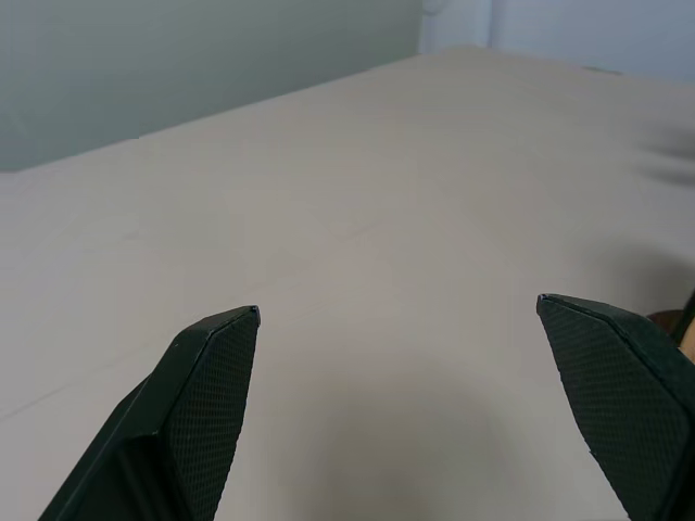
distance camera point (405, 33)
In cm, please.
approx. 95.3 cm
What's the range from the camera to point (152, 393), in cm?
approx. 6.4 cm
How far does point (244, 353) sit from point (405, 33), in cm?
approx. 102.4 cm
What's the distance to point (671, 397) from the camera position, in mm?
approx. 60 mm
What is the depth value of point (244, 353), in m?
approx. 0.093 m
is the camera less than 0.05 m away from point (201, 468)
no
